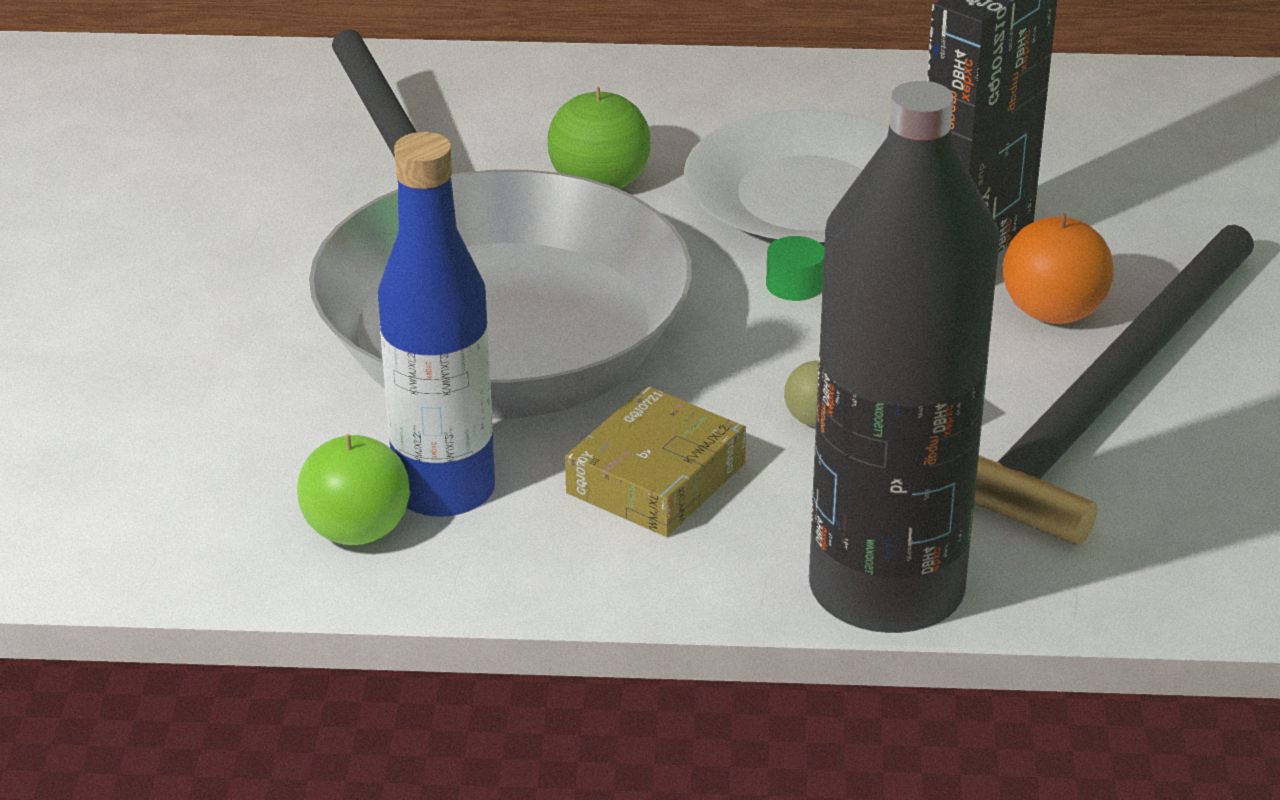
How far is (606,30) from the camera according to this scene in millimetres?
2004

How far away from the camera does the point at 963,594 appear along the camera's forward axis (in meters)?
1.402

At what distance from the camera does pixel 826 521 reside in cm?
136.3

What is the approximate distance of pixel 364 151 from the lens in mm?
1790

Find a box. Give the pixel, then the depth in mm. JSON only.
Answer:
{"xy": [996, 96], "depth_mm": 1592}

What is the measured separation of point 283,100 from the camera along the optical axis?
6.061ft

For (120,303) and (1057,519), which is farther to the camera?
(120,303)

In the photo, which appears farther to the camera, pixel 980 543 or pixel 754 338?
pixel 754 338

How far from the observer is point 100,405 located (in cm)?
155.1

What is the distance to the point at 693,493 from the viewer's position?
4.778ft

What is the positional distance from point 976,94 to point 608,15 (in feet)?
1.637

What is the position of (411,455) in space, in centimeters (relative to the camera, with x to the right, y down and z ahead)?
(-13.0, 3.2, 144.2)

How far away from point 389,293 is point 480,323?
5.4 cm

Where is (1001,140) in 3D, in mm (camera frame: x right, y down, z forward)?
(232, -166, 1621)

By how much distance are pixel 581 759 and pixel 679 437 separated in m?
0.780

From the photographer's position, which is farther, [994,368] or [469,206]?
[469,206]

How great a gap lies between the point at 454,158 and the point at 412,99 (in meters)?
0.090

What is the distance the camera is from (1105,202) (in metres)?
1.732
